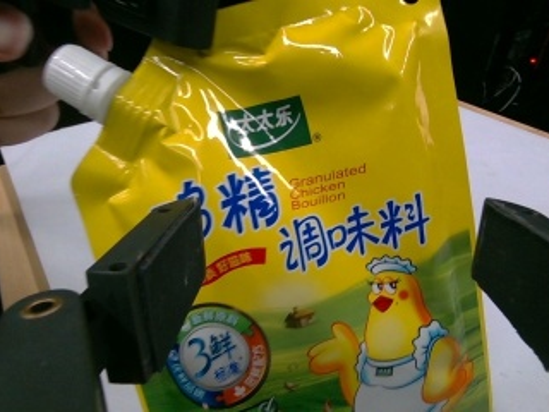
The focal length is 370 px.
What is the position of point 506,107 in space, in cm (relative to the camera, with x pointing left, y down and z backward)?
(-107.4, -45.7, -162.9)

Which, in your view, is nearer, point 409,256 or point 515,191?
point 409,256

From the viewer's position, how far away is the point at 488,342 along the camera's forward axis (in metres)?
0.217

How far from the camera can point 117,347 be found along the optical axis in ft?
0.227

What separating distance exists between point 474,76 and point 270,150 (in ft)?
5.199

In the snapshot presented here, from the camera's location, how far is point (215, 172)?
140 millimetres

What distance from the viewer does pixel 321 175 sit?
0.139 metres

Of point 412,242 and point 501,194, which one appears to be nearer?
point 412,242

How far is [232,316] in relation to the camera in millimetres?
139

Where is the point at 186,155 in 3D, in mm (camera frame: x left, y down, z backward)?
(32, -18, -138)

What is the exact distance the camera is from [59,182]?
37.5 centimetres

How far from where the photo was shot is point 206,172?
14.0 centimetres

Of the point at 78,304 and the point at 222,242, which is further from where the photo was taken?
the point at 222,242

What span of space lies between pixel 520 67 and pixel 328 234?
6.403ft

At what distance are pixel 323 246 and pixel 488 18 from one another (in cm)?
153.0

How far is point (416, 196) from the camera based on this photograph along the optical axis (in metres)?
0.137

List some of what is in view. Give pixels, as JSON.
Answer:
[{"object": "white cap", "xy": [81, 79]}]

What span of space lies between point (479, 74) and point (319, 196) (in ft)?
5.265
